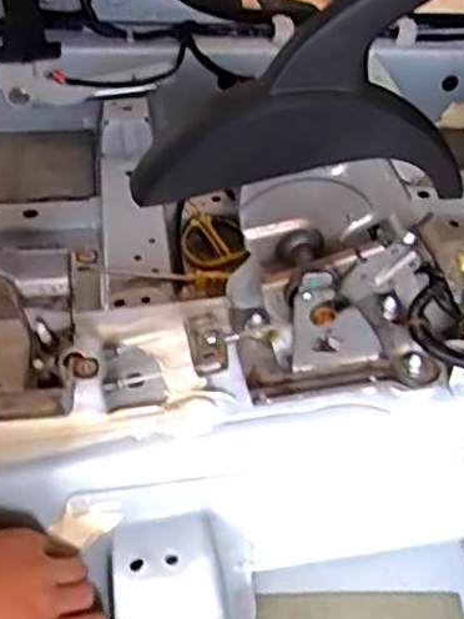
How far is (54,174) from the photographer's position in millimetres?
1104

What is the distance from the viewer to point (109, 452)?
2.039ft

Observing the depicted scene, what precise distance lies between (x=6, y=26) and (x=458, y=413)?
0.86m

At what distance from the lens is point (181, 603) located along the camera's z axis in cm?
61.1

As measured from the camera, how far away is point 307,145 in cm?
54.9

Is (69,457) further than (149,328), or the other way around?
(149,328)

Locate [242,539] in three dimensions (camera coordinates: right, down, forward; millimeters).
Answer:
(10, 201, 661)

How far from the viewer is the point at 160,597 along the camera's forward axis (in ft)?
1.99

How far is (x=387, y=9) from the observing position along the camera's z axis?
51.1 cm

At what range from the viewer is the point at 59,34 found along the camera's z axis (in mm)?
1136

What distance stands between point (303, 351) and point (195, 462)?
5.15 inches

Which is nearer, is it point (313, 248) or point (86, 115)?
point (313, 248)

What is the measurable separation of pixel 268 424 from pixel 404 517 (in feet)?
0.55

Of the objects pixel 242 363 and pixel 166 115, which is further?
pixel 166 115

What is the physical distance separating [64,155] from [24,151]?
0.06 meters

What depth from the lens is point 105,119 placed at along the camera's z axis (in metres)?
1.08

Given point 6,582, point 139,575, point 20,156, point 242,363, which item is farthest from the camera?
point 20,156

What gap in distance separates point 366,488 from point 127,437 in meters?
0.22

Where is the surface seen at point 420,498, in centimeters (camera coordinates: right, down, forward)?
(17.4, 17.4, 68.1)

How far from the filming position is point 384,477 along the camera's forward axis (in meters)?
0.67

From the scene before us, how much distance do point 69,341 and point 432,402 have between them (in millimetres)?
320

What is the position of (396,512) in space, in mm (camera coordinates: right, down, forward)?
(152, 187, 686)

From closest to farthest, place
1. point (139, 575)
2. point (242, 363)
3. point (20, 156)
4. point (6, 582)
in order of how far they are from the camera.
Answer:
point (6, 582), point (139, 575), point (242, 363), point (20, 156)
